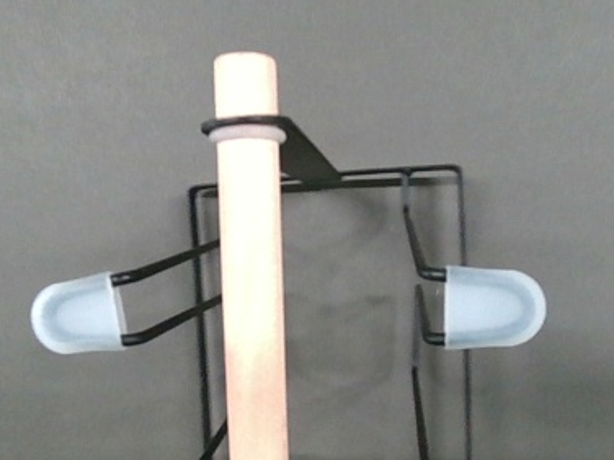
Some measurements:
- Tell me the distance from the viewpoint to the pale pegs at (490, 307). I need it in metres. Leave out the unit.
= 0.153
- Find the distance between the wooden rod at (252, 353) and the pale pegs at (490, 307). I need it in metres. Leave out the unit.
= 0.059
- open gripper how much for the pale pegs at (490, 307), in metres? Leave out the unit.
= 0.024
